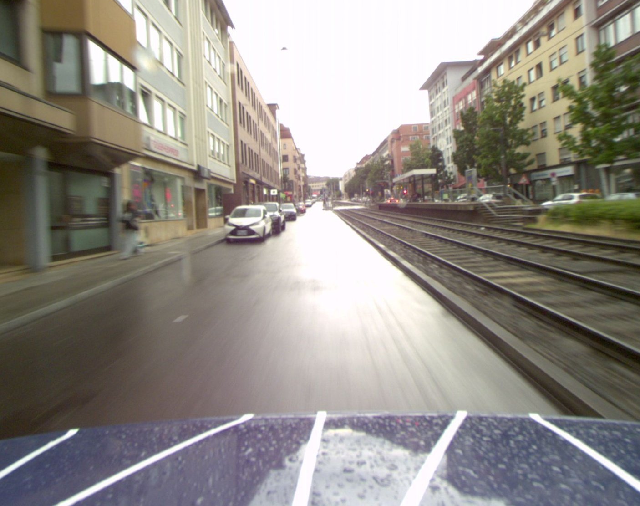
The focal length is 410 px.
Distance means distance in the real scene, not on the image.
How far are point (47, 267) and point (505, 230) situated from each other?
16.4m

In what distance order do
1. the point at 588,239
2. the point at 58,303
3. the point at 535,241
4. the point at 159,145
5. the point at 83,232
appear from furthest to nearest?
the point at 159,145, the point at 535,241, the point at 588,239, the point at 83,232, the point at 58,303

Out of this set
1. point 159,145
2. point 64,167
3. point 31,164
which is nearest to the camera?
point 31,164

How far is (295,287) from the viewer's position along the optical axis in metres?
8.17

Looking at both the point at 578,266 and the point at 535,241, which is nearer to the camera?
the point at 578,266

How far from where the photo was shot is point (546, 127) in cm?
3616

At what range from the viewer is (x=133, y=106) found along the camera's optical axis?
1190 cm

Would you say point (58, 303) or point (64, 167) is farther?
point (64, 167)

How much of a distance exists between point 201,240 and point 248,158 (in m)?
20.5

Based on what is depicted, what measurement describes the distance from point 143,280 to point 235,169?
70.2 feet

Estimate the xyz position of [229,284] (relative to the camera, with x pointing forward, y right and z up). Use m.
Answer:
(8.75, -1.88, -0.61)

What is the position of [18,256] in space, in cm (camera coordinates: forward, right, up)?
(929, -668, -5)

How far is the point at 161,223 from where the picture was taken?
53.2ft

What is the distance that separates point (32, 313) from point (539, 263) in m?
9.99

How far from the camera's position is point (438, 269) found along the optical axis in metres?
9.38

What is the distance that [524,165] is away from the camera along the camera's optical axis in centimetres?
3515

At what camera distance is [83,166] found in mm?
10549

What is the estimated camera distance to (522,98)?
3646 centimetres

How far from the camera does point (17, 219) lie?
9.21 metres

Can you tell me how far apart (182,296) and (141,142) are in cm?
667

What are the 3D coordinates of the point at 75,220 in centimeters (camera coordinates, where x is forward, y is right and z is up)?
(1107, -653, 91)

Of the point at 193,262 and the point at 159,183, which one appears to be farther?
the point at 159,183

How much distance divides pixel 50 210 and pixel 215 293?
5.40m
